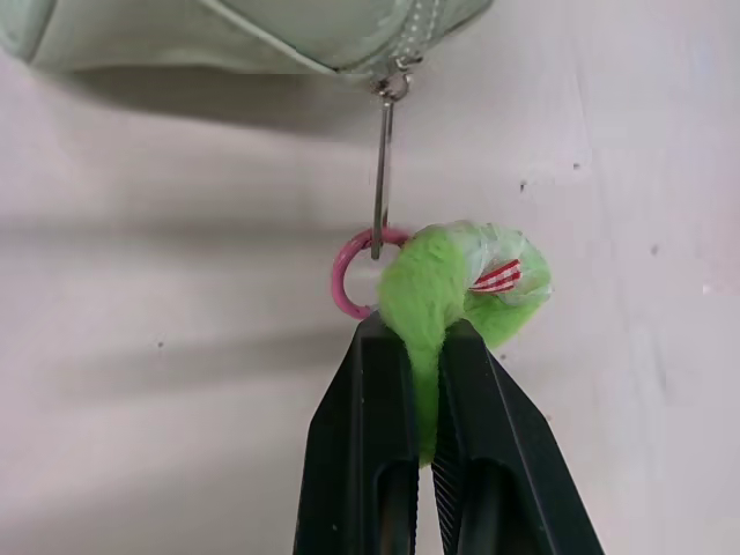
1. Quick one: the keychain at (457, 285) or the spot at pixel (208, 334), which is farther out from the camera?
the spot at pixel (208, 334)
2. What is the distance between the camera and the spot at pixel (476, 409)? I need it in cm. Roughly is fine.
approximately 7cm
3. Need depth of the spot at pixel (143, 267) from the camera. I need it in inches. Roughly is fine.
approximately 5in
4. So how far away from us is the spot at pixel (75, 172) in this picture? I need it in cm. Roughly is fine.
approximately 12cm
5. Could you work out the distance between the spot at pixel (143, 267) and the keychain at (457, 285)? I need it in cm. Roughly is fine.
approximately 9cm
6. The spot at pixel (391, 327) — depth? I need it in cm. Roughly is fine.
approximately 8cm
